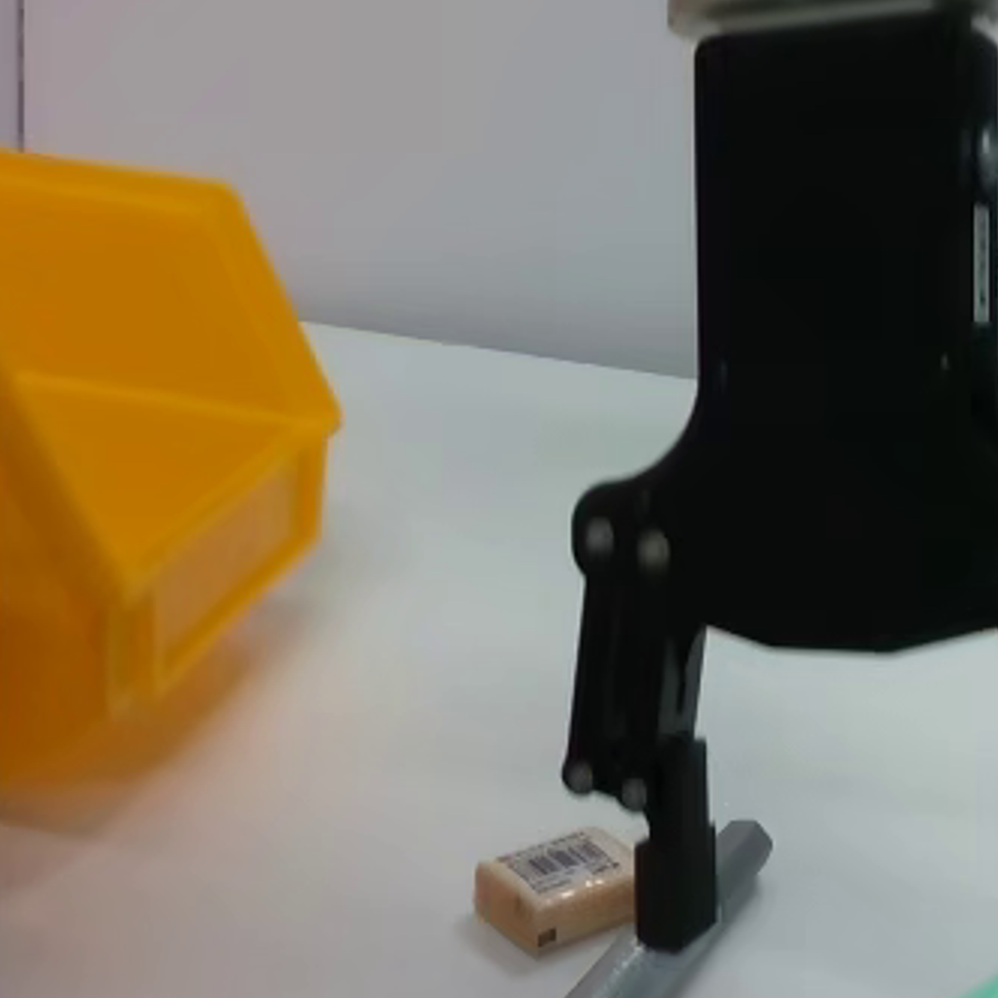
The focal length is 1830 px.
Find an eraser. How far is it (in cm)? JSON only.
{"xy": [557, 894], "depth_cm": 37.8}
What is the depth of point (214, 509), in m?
0.434
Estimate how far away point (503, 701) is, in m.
0.489
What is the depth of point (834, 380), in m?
0.268
